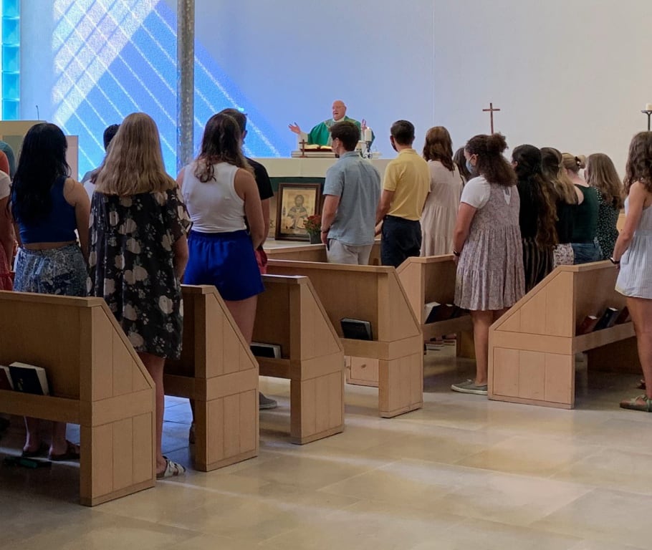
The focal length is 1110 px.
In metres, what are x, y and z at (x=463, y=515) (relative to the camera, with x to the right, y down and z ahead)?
(0.51, 0.90, 4.15)

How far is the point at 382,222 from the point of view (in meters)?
7.39

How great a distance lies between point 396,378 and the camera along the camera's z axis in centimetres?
587

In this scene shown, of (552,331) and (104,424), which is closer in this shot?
(104,424)

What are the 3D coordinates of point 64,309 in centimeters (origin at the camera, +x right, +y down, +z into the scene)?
(-98, 13, 418)

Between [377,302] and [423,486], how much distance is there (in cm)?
141

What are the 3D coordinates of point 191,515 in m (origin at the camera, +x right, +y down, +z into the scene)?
(-0.50, 0.89, 4.11)

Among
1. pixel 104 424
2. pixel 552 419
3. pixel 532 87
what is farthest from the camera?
pixel 532 87

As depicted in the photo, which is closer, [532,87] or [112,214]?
[112,214]

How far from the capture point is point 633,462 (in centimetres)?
497

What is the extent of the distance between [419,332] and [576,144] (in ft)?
21.3

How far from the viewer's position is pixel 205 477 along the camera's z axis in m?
4.65

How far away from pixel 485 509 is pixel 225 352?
1296 mm

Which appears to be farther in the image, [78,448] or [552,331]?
[552,331]

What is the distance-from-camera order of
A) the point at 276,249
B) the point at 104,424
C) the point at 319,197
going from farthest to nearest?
the point at 319,197, the point at 276,249, the point at 104,424

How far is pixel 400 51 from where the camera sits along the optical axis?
13.5 meters

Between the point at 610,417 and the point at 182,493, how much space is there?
258 cm

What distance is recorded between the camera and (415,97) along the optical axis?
43.9 feet

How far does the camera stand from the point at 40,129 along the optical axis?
4574 millimetres

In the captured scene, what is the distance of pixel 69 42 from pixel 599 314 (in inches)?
507

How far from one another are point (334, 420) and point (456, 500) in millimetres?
1248

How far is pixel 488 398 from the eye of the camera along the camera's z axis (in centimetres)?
639

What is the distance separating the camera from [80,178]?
16297mm
